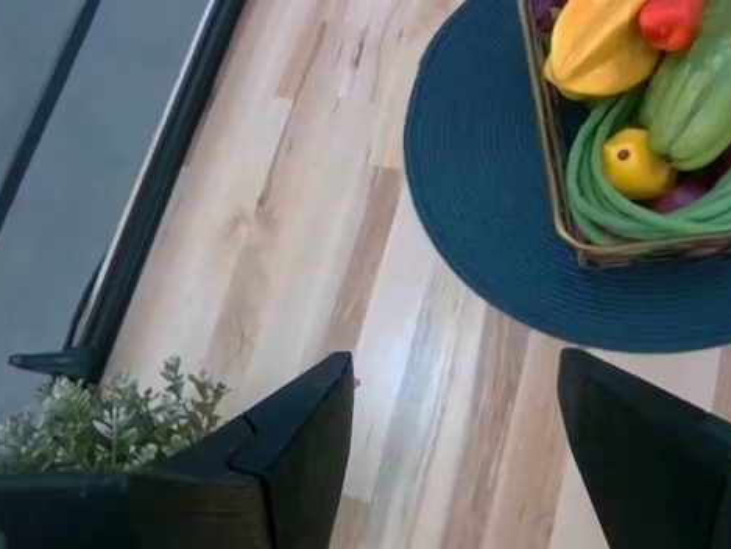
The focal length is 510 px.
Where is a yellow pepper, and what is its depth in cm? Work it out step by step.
Position in the image: (602, 60)
Opposite edges: (550, 49), (653, 49)
Span in pixels = 653 − 550 = 103 px
Real span ≈ 6.7 cm
Depth = focal length × real span / span in pixels = 510 × 6.7 / 103 = 33.2 cm
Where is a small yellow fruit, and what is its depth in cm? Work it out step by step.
Position in the image: (641, 173)
Opposite edges: (613, 137), (657, 198)
Span in pixels = √((657 − 613)² + (198 − 137)²) = 75 px
Real span ≈ 4.9 cm
Depth = focal length × real span / span in pixels = 510 × 4.9 / 75 = 33.3 cm
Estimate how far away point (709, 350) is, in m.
0.359
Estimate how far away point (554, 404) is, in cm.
37.3
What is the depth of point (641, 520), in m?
0.076
